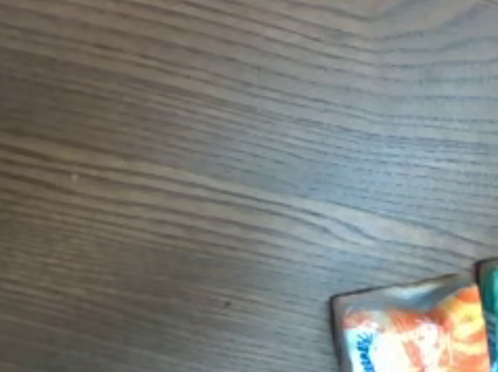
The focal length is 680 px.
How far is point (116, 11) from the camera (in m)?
0.33
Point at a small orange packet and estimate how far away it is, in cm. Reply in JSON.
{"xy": [411, 327], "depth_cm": 34.1}
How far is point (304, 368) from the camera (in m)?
0.37
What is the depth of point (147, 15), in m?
0.33
